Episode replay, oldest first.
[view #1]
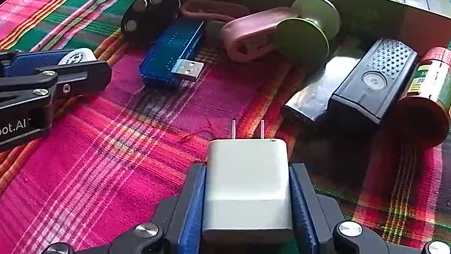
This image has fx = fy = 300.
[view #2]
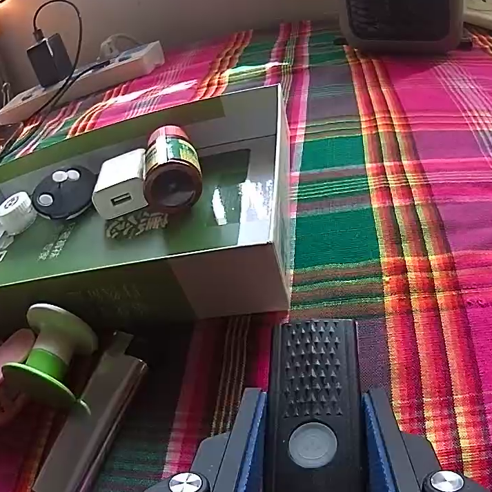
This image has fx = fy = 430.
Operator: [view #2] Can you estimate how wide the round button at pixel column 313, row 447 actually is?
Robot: 12 millimetres
